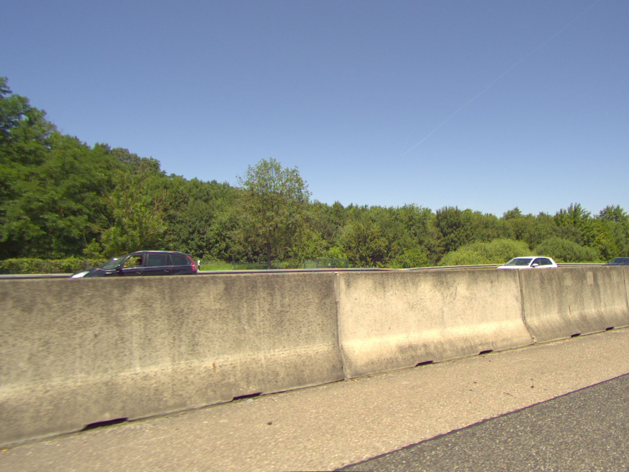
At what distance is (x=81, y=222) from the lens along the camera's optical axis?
160ft

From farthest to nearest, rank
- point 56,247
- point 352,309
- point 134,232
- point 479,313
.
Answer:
point 56,247 → point 134,232 → point 479,313 → point 352,309

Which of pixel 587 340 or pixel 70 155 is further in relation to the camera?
pixel 70 155

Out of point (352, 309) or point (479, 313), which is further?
point (479, 313)

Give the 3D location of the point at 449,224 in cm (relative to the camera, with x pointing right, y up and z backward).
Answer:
(2072, 176, -5858)

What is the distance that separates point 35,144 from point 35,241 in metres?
12.6

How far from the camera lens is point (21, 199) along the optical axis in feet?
150

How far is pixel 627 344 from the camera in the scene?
5.76 m

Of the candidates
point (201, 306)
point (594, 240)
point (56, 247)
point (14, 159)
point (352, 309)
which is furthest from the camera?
point (594, 240)

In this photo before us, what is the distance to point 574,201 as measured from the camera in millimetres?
71832

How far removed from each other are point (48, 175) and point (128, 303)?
184ft

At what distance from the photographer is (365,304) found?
471cm

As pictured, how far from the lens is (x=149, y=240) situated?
29.2 meters

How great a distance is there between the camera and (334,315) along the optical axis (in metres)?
4.50

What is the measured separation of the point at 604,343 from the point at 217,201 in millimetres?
70660

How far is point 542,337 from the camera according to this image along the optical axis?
6053mm

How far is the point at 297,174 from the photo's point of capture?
42.5 meters

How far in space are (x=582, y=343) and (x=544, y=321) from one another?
2.06ft

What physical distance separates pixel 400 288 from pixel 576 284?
14.0ft

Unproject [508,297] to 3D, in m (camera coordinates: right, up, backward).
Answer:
(3.08, -0.94, -6.06)

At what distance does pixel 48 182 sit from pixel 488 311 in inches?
2196

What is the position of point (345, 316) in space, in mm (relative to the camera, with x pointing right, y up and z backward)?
(364, -908, -4532)
